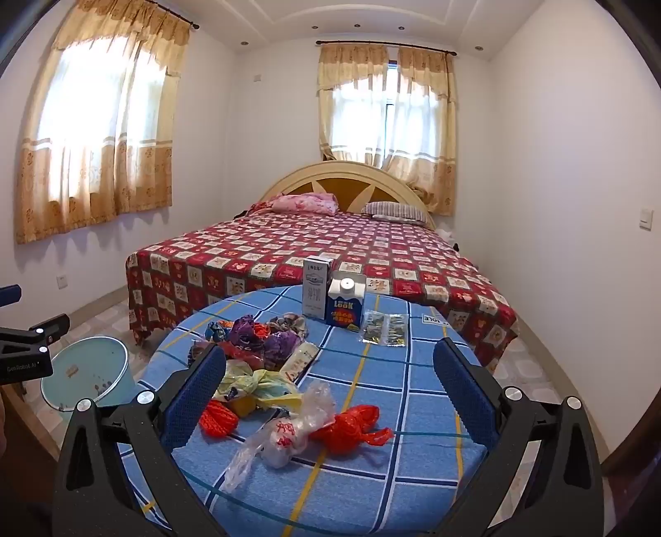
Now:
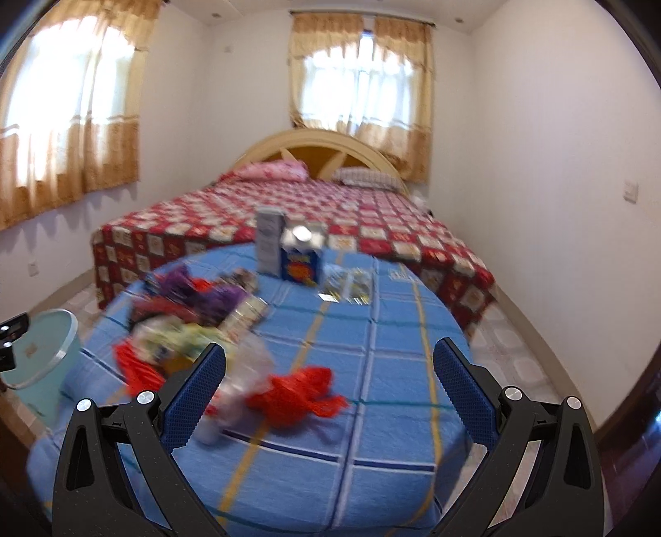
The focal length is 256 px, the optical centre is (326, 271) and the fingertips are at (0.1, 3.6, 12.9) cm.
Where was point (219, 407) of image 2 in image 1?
[293, 439]
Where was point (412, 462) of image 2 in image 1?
[440, 478]
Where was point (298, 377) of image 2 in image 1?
[353, 414]
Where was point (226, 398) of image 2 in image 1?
[298, 432]
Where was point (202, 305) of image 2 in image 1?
[265, 351]
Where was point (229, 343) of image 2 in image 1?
[290, 384]
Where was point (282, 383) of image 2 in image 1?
[344, 420]
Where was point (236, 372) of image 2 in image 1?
[307, 412]
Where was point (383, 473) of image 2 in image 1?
[418, 487]
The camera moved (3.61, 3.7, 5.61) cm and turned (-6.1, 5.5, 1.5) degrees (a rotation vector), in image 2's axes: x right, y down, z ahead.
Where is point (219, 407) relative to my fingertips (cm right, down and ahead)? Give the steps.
Same point in image 1: (293, 439)
Lens distortion: too large to triangulate
Depth ≈ 17.1 cm
Right of the camera ≈ -8.6 cm
Down from the camera ≈ 10.9 cm
From the fingertips = (right, down, depth) - fingertips = (-8.6, 10.9, 17.1) - (0.1, 3.6, 12.9) = (-8.7, 7.3, 4.2) cm
Would the fingertips close on that exact spot? no
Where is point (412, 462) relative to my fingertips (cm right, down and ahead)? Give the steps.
Same point in image 1: (440, 478)
Lens distortion: too large to triangulate
Depth ≈ 16.4 cm
Right of the camera ≈ 7.4 cm
Down from the camera ≈ 16.3 cm
From the fingertips = (right, down, depth) - fingertips = (7.4, 16.3, 16.4) - (0.1, 3.6, 12.9) = (7.3, 12.7, 3.5) cm
Would the fingertips close on that exact spot? no
